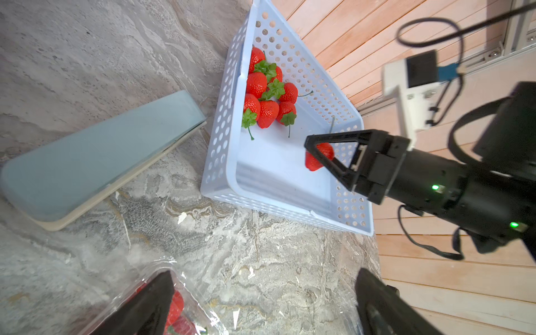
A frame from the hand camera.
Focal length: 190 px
How far across, left or right, is the flat pale-green case located at (101, 157) from the jaws? Give it in millimetres. 102 left
Determine if the end effector, advanced 60 mm along its pointing direction, would still be short of the flat pale-green case located at (101, 157). True or false? false
